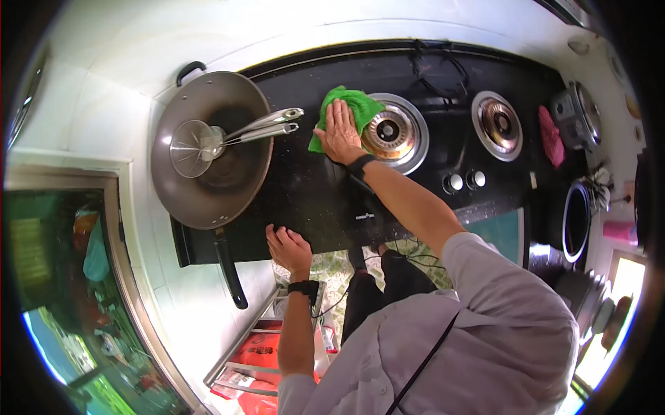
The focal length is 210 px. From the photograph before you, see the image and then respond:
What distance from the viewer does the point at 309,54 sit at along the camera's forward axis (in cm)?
51.9

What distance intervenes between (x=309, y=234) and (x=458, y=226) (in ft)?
1.216

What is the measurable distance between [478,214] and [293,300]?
554 millimetres

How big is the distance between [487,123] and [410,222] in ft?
1.458

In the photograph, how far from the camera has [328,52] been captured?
0.517 m

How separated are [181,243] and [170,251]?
0.050 metres

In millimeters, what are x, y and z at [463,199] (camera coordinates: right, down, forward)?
(377, -9, 504)

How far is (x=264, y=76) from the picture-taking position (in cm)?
54.9

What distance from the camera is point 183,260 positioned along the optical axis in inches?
22.12

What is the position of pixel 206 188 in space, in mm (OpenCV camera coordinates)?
(-319, -38, 489)

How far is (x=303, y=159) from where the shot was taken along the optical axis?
547mm

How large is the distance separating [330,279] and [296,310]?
3.122 feet

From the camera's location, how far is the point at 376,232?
53.2 cm

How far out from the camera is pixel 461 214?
0.511 metres

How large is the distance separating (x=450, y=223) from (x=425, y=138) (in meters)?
0.297

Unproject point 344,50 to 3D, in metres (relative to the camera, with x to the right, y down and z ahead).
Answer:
(0.049, -0.456, 0.513)

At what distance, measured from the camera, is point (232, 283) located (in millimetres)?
404

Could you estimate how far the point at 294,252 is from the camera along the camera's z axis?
515 mm
